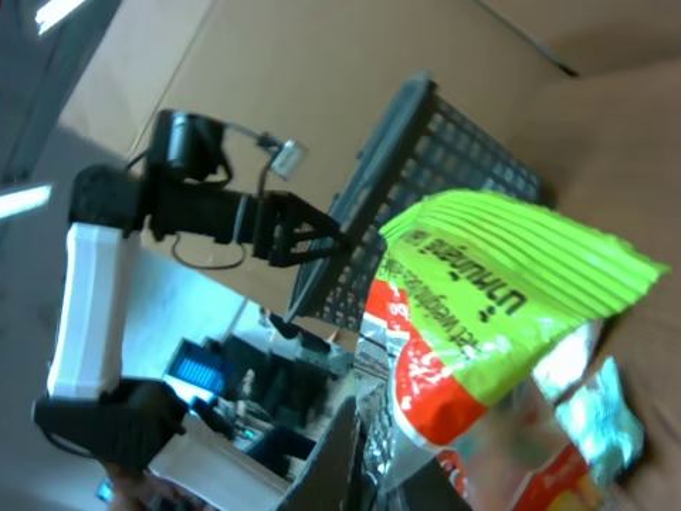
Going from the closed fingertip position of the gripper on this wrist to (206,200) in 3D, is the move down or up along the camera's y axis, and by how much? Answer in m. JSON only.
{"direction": "up", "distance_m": 0.092}

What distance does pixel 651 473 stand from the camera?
1.156 feet

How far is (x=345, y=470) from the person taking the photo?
0.210ft

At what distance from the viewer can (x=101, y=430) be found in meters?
0.49

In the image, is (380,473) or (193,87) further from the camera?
(193,87)

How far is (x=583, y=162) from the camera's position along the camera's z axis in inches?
25.87

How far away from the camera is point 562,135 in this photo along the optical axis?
75.7 centimetres

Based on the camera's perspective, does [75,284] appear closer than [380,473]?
No

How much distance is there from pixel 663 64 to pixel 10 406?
4327mm

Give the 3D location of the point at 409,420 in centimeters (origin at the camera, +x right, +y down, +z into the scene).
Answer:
(1.0, 2.3, 6.3)

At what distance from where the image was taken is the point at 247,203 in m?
0.50

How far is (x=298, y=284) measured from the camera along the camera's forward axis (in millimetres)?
714

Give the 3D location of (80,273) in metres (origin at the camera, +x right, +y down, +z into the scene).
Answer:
(-0.259, 0.018, 0.477)

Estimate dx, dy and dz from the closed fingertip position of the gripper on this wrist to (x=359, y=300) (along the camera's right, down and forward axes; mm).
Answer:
(24, 33, 605)

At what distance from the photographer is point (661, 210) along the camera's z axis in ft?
1.56

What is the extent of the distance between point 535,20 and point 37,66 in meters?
3.39

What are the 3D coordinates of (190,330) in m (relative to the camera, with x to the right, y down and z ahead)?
(-1.070, 0.538, 3.400)

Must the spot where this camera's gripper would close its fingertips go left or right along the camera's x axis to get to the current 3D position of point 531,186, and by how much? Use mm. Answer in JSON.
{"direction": "right", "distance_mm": 291}

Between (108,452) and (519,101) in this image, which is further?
(519,101)

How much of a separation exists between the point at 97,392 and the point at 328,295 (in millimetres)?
312

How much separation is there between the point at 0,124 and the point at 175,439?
3478 millimetres

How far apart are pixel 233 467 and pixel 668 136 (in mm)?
643

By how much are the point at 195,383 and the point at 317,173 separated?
2.68 m

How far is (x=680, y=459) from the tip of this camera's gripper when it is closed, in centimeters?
37.4

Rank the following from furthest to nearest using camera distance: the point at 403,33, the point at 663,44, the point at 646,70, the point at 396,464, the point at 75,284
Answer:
the point at 403,33 → the point at 646,70 → the point at 663,44 → the point at 75,284 → the point at 396,464

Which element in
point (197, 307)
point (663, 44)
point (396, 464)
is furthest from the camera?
point (197, 307)

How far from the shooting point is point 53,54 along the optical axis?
308.8 centimetres
